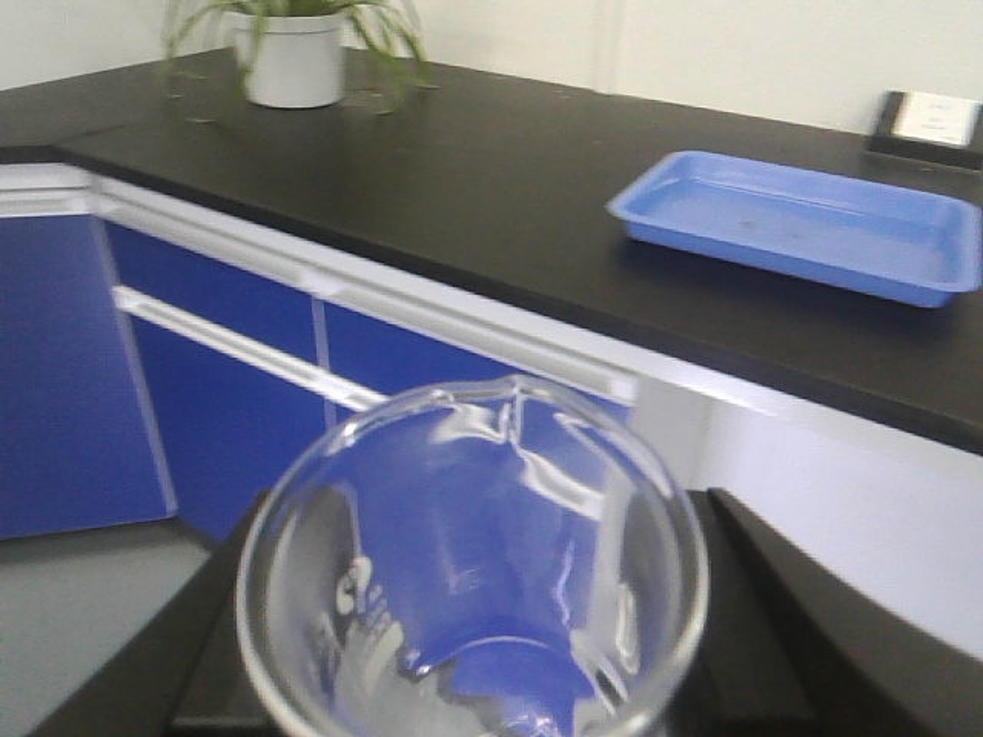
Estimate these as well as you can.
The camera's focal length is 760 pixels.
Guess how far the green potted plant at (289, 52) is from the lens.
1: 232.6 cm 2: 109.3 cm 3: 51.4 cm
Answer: 2
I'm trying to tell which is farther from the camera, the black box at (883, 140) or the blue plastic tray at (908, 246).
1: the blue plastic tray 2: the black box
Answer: 2
